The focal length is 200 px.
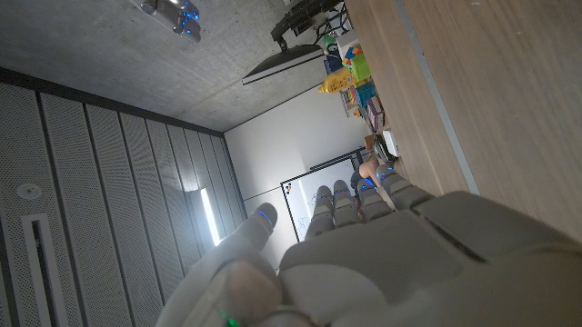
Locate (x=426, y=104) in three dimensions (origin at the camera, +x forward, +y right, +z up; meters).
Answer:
(0.277, 0.184, 0.087)

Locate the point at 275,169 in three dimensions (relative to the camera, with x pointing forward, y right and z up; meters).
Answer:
(2.381, -0.189, 0.046)

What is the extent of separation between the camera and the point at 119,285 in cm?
113.4

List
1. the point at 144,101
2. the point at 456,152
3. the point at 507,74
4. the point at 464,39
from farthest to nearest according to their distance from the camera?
the point at 144,101
the point at 456,152
the point at 464,39
the point at 507,74

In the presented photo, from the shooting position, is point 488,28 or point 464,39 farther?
point 464,39

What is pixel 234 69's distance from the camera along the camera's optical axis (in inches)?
62.23

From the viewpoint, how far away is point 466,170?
0.764ft

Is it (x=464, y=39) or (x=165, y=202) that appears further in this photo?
(x=165, y=202)

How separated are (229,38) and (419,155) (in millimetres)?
1363

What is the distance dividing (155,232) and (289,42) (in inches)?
64.39

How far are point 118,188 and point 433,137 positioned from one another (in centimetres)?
164.8

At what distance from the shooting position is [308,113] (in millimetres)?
2274

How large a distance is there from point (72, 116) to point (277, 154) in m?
1.642

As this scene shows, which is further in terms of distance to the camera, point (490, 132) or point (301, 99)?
point (301, 99)

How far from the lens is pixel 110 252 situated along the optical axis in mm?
1143

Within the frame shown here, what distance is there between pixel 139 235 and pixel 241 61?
1324 mm

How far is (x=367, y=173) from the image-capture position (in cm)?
141.2

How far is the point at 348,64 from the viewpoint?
2.233 ft

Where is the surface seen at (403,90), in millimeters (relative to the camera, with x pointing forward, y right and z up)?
(340, 188, 129)

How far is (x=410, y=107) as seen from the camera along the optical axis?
33.3cm

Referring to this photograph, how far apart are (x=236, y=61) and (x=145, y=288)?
1531 millimetres

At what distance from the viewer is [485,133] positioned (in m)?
0.184

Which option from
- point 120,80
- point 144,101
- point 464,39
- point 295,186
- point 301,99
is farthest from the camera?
point 301,99
